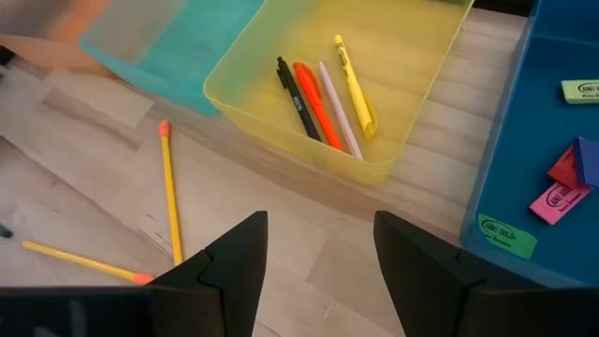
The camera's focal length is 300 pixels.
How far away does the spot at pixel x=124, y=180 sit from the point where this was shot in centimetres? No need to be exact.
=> 34
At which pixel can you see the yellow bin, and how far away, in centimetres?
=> x=412, y=56, 33 cm
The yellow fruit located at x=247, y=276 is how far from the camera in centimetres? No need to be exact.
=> not visible
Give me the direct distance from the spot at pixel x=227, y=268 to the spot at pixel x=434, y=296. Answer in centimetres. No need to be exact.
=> 5
